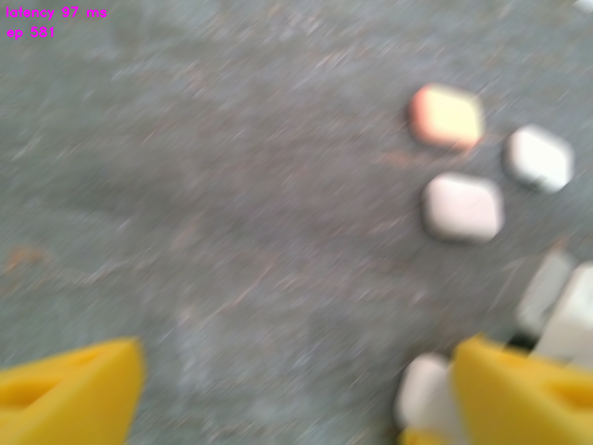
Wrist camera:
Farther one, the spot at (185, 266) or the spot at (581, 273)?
My answer is the spot at (185, 266).
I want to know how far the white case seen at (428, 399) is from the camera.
That's 0.198 m.
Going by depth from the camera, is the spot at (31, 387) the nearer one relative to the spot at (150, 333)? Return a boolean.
true
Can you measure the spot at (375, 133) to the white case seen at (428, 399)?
It comes to 0.181 m.
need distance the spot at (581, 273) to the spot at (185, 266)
roughly 0.176 m
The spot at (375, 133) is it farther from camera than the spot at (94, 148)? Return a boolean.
true
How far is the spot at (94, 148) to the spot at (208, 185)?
About 0.065 m, straight-line.
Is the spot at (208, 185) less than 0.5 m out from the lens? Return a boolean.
true
